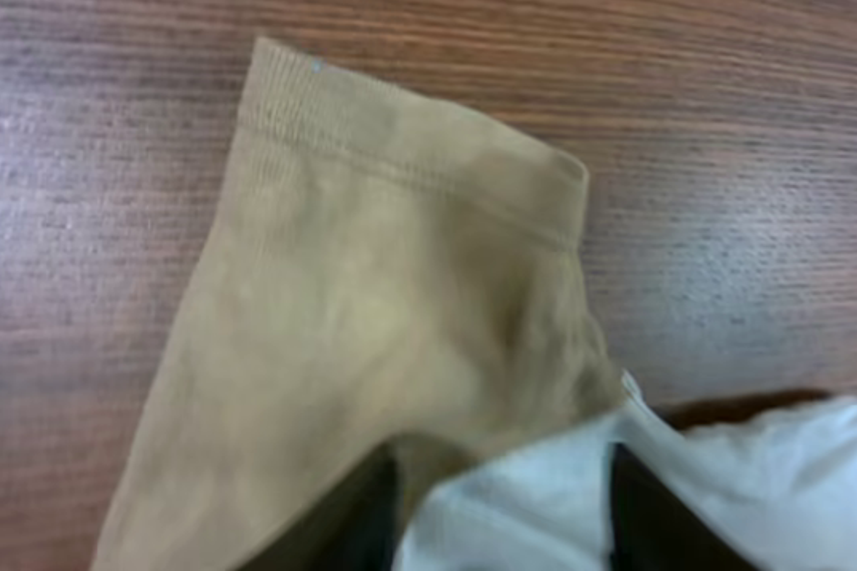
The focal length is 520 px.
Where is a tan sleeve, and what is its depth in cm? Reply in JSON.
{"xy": [383, 322], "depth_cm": 10.3}
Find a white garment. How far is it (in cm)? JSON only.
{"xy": [845, 484], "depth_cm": 15.4}
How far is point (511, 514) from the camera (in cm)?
11.7
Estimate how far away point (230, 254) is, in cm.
9.5
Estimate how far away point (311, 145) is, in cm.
9.7
